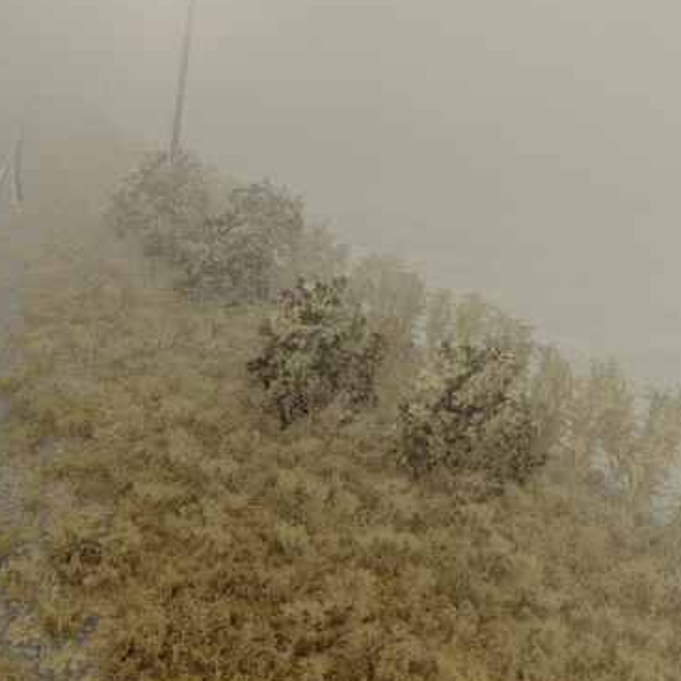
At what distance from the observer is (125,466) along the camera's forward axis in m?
10.9

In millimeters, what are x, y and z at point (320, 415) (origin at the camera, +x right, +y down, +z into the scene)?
(-347, 1510, 13170)

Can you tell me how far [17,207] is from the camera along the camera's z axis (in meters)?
25.9

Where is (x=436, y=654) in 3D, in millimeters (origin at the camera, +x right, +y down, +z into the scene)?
(1292, 3960, 8235)

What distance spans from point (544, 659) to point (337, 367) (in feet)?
21.3

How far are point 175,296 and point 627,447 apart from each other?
13397mm

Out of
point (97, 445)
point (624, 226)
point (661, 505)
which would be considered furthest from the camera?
point (624, 226)

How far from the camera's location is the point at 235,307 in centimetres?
1856

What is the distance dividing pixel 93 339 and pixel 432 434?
8.12 metres

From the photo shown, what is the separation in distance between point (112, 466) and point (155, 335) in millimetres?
5871

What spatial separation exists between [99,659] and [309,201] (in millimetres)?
34315

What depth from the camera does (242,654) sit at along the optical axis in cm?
808

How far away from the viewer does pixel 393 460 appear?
11484mm

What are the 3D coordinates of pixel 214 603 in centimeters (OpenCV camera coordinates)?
(-163, 347, 885)

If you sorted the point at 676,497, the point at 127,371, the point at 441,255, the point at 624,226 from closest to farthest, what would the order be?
the point at 676,497, the point at 127,371, the point at 441,255, the point at 624,226

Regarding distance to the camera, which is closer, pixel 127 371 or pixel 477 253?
pixel 127 371

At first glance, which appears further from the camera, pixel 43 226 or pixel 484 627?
pixel 43 226

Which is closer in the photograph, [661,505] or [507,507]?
[507,507]

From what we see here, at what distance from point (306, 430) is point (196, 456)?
93.0 inches

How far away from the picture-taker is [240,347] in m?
15.9

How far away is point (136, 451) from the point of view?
11403mm

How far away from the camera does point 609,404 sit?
13.6 m
